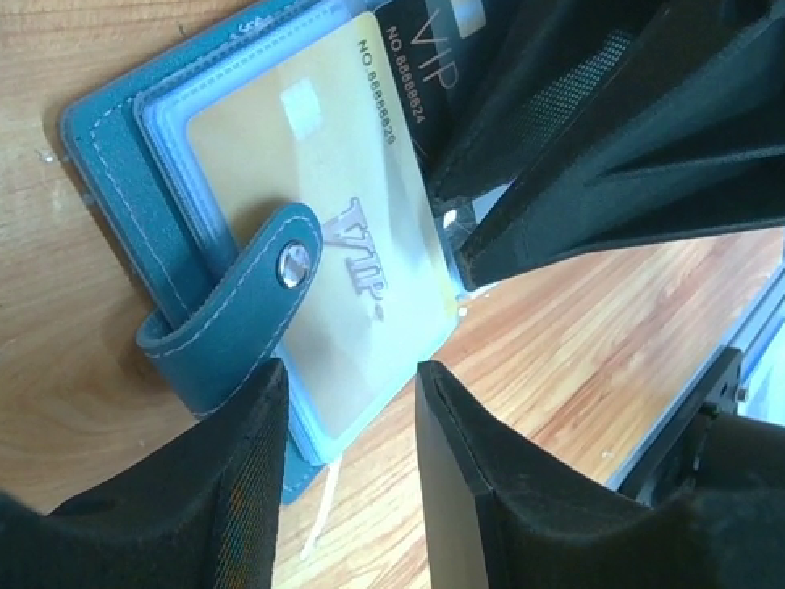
After a horizontal flip of the image, would the beige credit card at pixel (302, 139) sit on the left side of the black VIP card at pixel (444, 21)? Answer in JSON.
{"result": "no"}

If this picture were rotated 180 degrees, would the black VIP card at pixel (444, 21) end up to the left or right of the beige credit card at pixel (302, 139)? Answer in JSON.
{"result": "left"}

